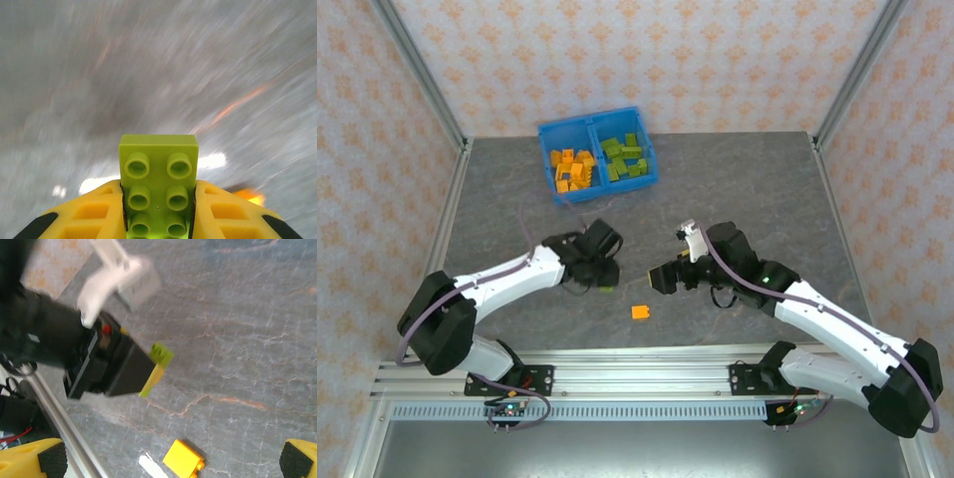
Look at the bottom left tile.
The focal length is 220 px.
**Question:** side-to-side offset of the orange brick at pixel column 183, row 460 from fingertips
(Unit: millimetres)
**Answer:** 13 right

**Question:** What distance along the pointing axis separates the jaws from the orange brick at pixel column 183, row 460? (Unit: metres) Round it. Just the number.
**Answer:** 0.11

